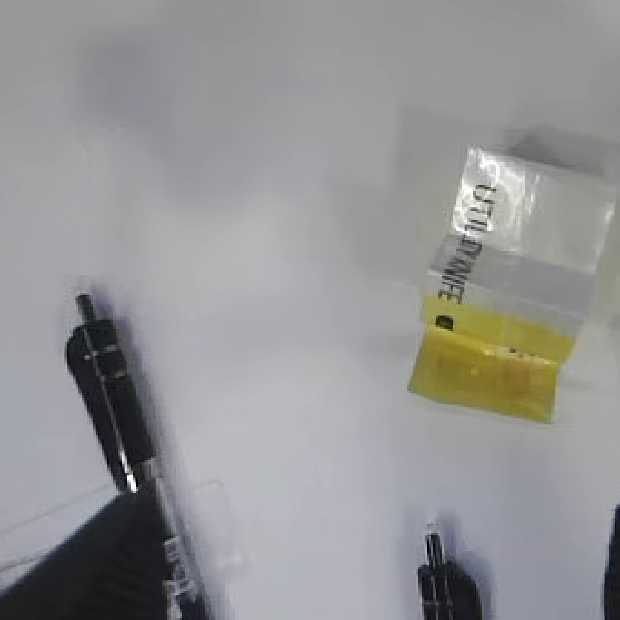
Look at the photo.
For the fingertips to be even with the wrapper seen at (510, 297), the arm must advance 4 in.
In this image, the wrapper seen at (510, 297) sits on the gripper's right.
